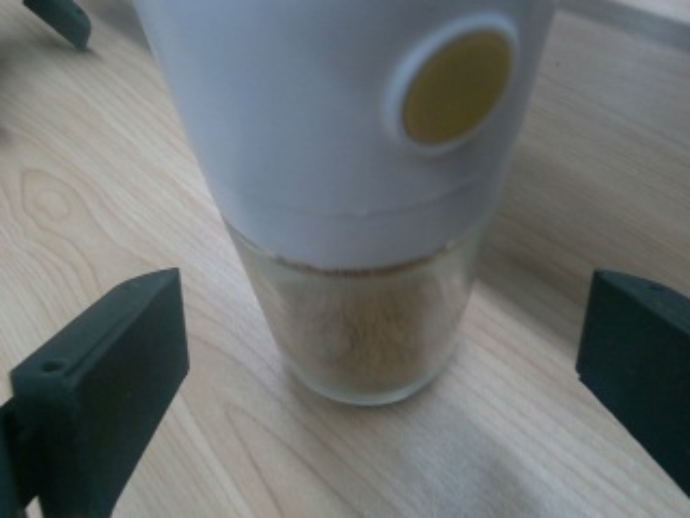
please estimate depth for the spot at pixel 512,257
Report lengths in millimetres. approx. 160 mm
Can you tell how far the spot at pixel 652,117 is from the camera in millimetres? approx. 197 mm
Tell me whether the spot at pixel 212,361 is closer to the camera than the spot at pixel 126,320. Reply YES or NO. NO
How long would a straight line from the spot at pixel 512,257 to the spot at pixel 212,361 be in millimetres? approx. 104 mm
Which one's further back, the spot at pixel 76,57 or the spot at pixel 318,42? the spot at pixel 76,57
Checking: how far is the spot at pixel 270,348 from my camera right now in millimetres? approx. 146 mm
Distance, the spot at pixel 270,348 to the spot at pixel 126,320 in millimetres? approx. 77 mm
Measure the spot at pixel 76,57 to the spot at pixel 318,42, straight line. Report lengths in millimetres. approx. 275 mm
